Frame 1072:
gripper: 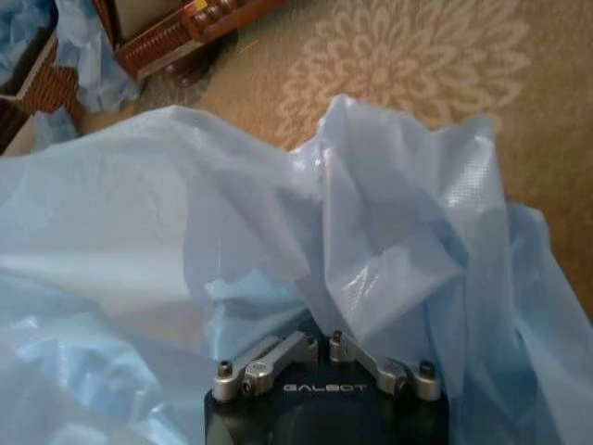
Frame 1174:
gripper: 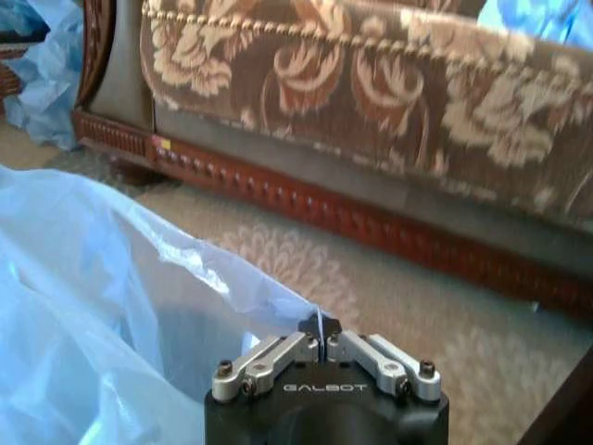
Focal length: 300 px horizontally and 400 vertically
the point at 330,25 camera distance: 568 mm
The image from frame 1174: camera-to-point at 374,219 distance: 739 mm
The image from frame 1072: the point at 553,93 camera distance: 416 mm
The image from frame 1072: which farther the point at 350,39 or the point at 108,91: the point at 108,91
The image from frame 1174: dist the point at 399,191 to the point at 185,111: 512 mm
